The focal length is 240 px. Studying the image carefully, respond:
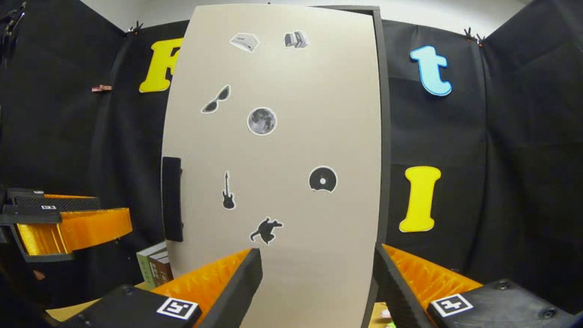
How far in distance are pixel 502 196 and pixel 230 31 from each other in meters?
1.08

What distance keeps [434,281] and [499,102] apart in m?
1.05

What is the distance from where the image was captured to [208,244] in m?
0.33

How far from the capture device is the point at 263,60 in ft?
1.10

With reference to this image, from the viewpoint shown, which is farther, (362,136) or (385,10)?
(385,10)

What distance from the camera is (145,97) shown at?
0.81 metres

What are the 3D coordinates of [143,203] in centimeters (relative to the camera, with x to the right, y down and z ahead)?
(-58.4, 19.0, 79.7)

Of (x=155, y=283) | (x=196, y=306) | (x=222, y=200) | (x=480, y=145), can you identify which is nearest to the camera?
(x=196, y=306)

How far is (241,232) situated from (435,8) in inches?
55.80

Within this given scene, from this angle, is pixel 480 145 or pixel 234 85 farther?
pixel 480 145

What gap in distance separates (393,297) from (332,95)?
31.3 cm

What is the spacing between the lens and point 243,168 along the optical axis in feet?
1.10

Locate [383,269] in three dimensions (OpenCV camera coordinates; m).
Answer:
(0.052, 0.072, 0.119)

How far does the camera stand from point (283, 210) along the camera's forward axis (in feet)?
1.10

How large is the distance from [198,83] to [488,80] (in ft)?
3.76

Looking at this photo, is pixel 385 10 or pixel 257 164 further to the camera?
pixel 385 10

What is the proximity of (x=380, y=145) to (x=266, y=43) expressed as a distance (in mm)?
260

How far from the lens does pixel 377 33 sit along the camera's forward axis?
1.142ft

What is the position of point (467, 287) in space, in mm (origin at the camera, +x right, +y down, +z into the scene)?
(77, 68, 72)

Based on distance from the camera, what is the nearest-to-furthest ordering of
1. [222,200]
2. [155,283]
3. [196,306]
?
[196,306] < [222,200] < [155,283]

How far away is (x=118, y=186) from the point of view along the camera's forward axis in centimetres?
80.5

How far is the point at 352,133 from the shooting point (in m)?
0.34

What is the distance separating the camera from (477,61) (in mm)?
763
